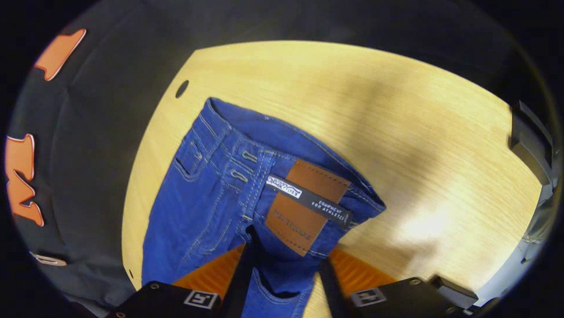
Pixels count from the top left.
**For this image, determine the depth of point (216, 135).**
around 22.7 cm

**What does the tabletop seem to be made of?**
It seems to be made of pale wood or a wood-look laminate.

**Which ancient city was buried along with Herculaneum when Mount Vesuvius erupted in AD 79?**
The city of Pompeii was buried in that eruption.

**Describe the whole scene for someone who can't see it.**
A wide-angle camera looks down on a pair of blue jeans with a brown patch and a dark label, lying on a light wood-coloured table. Two gripper fingers with orange parts reach in from the bottom edge. The surroundings are mostly black, with some orange shapes at the left.

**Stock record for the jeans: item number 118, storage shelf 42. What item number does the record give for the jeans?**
Item number 118

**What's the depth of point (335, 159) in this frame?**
around 14.3 cm

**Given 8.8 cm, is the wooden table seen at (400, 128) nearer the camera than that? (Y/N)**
N

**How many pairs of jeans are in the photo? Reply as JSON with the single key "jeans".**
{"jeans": 1}

